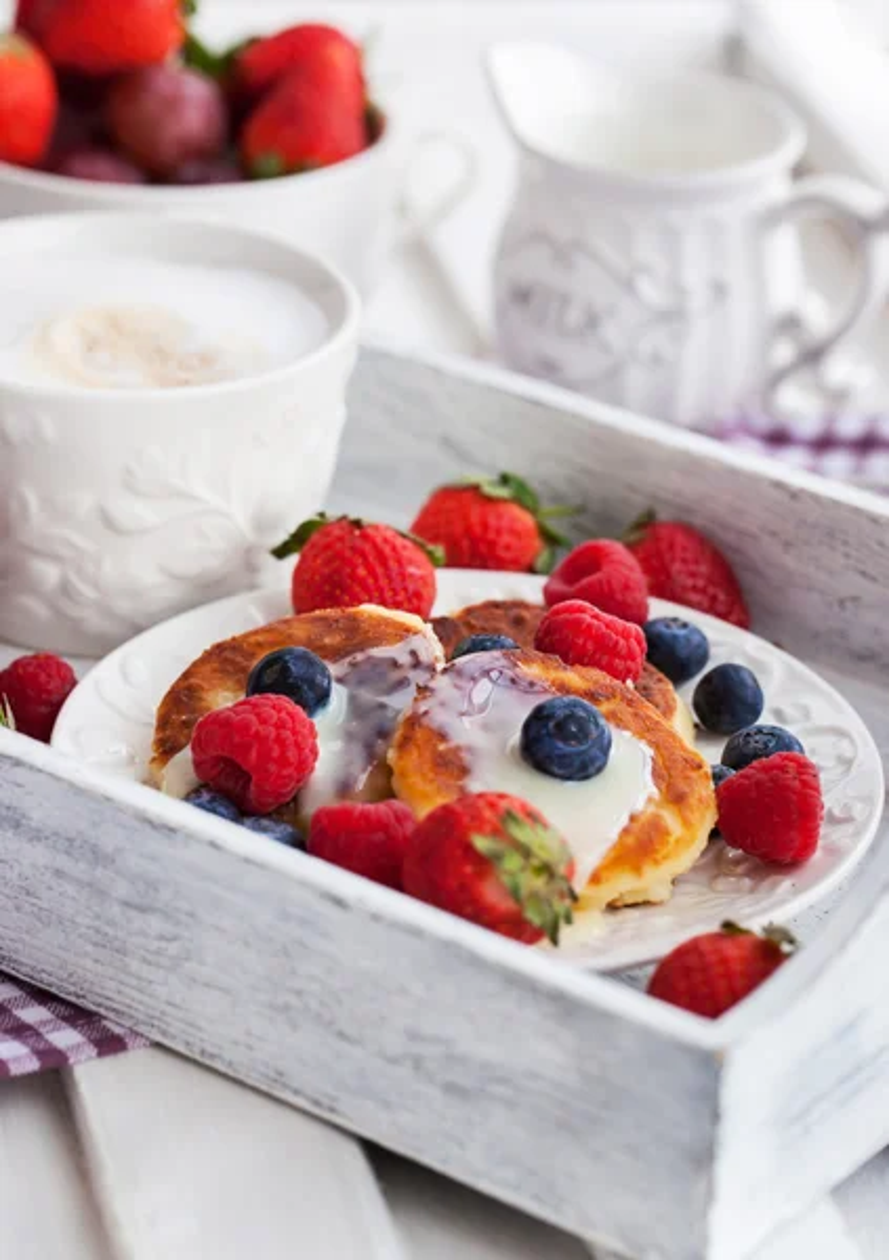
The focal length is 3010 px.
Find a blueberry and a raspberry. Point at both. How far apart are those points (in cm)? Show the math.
Blueberry: pixel (566, 738), depth ≈ 54.3 cm
Raspberry: pixel (255, 752), depth ≈ 54.6 cm
Gap across the image ≈ 5.6 cm
Depth gap = 54.6 − 54.3 = 0.3 cm
Total distance = √(gap across the image² + depth gap²) = √(5.6² + 0.3²) = 5.6 cm
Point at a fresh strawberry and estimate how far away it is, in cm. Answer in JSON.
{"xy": [492, 866], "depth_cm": 51.2}
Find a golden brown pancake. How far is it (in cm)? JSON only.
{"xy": [621, 706], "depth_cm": 57.4}
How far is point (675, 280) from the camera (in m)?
0.802
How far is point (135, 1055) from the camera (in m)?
0.546
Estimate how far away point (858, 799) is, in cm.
58.3
